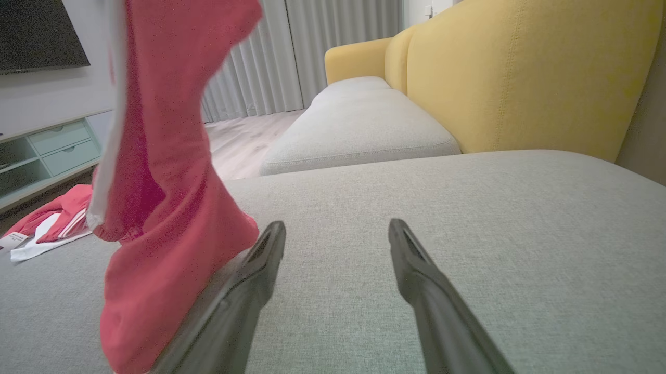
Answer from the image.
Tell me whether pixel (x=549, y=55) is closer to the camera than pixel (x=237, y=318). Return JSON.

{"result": false}

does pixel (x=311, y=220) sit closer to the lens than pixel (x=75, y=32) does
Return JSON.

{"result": true}

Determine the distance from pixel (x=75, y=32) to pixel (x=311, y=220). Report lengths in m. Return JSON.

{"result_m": 3.144}

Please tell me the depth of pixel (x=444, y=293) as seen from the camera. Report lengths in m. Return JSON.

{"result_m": 0.071}

